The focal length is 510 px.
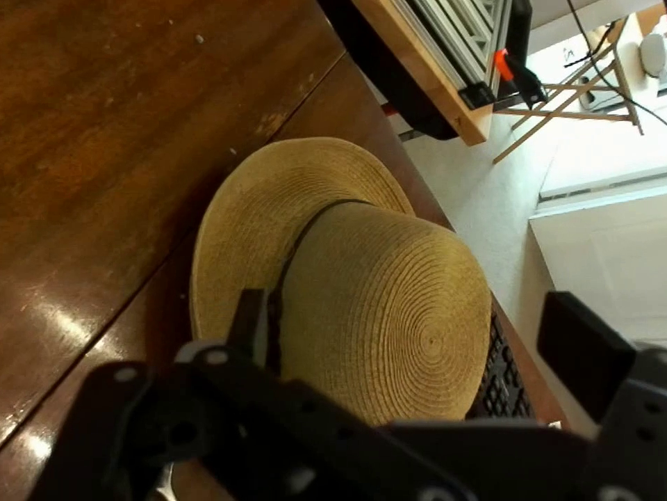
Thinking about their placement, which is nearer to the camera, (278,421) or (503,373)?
(278,421)

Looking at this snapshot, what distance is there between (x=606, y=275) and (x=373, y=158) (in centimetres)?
274.9

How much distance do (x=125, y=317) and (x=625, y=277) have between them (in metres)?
2.967

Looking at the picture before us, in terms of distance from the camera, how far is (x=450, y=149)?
2.322 meters

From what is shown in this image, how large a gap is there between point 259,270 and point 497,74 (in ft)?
1.653

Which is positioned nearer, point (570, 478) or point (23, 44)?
point (570, 478)

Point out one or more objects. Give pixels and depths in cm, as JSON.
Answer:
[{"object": "hat", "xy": [385, 307], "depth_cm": 32.9}]

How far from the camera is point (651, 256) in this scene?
2.631 metres

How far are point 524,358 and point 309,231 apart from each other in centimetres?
45.3

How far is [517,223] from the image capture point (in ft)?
8.966

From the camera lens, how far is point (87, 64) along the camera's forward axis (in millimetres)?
320

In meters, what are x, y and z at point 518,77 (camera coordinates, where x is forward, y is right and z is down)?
(0.729, 0.258, -0.242)

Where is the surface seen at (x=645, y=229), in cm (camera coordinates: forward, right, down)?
(257.9, 151.7, -10.3)

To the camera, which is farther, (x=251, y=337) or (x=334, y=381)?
(x=334, y=381)

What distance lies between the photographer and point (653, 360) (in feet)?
0.393

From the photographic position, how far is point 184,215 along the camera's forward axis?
35.5 cm

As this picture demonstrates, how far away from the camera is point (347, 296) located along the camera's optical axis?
334 mm

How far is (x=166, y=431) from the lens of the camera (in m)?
0.106
